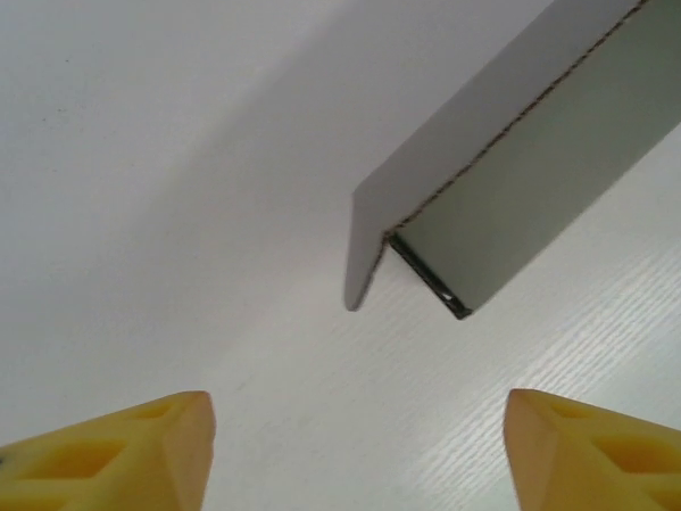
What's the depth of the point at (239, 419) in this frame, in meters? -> Its depth is about 0.234 meters.
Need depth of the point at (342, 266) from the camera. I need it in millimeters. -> I'd say 230 millimeters.
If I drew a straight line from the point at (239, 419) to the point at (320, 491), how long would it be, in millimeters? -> 56 millimeters or so.
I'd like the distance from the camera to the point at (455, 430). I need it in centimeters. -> I'd say 22.6 centimeters.
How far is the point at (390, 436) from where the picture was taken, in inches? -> It's about 9.0 inches away.
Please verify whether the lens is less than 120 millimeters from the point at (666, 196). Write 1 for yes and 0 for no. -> 0
